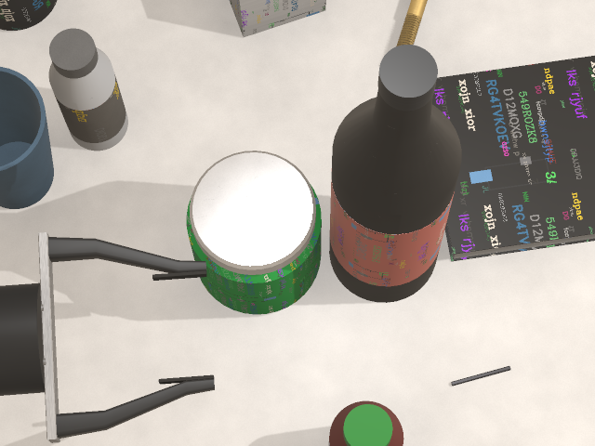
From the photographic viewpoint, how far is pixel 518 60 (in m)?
1.093

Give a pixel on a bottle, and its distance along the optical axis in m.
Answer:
(392, 182), 0.839 m

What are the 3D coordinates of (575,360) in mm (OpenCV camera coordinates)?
(190, 95, 1019)

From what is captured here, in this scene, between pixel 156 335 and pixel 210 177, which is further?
pixel 156 335

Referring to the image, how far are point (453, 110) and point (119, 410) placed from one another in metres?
0.328

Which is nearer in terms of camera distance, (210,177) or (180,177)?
(210,177)

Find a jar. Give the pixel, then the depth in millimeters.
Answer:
(256, 231), 945 millimeters

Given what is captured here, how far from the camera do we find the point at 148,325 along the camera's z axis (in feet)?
3.381

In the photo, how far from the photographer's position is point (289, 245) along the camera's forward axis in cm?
94.2

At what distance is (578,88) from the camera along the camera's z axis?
1066mm

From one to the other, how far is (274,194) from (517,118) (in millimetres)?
209

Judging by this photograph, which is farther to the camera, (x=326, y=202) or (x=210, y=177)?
(x=326, y=202)

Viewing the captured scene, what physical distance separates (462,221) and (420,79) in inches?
11.34

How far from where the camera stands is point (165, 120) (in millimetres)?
1081

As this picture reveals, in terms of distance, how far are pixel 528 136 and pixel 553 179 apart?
37 mm

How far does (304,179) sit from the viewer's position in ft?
3.137

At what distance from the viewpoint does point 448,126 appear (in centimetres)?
85.8

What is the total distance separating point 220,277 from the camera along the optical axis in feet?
3.154

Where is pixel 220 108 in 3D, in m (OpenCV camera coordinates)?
(-0.056, -0.084, 1.083)
